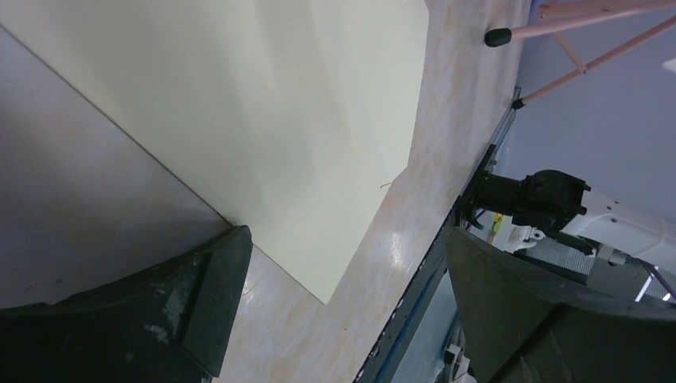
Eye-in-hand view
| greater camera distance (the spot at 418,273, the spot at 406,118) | the spot at 418,273 |
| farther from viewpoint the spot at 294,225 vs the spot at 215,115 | the spot at 294,225 |
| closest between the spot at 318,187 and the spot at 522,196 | the spot at 318,187 |
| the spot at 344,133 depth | 20 cm |
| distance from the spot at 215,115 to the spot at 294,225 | 8 cm |
